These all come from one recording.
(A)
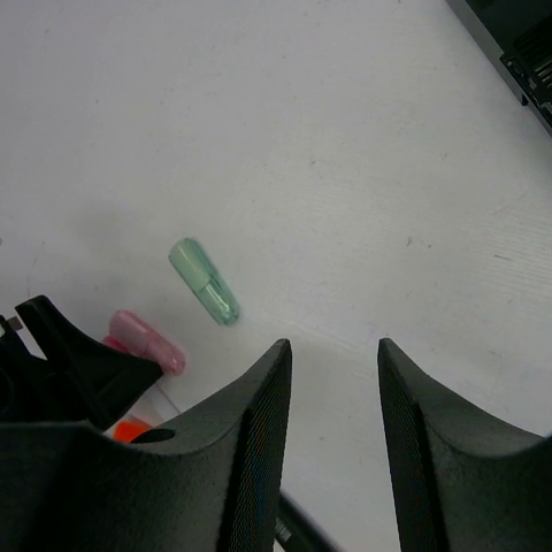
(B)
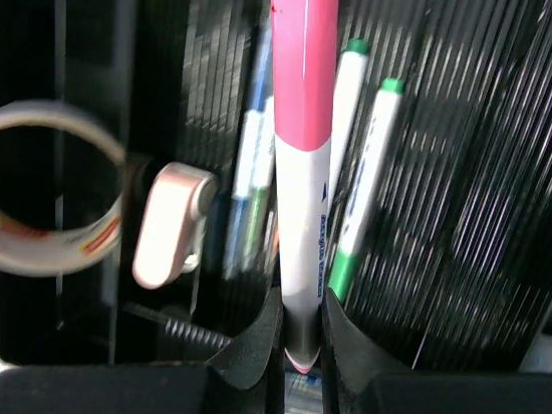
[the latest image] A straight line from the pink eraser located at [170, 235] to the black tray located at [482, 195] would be 165 mm long.
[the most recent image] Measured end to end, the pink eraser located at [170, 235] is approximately 70 mm.
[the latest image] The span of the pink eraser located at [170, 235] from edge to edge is 33 mm.
